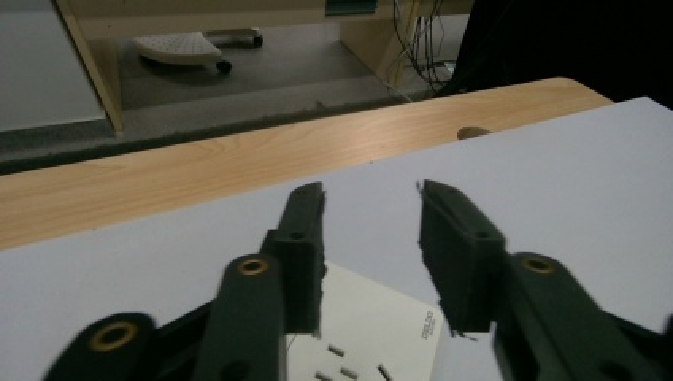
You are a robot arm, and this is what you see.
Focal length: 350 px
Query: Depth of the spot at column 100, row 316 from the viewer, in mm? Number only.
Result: 180
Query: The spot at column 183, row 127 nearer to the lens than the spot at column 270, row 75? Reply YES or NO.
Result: YES
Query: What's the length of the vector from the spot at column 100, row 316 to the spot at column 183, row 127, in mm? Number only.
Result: 1283
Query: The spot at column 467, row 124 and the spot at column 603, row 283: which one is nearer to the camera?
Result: spot at column 603, row 283
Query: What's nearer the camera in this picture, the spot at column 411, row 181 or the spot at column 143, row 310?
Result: spot at column 143, row 310
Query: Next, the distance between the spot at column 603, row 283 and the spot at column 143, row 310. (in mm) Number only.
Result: 284
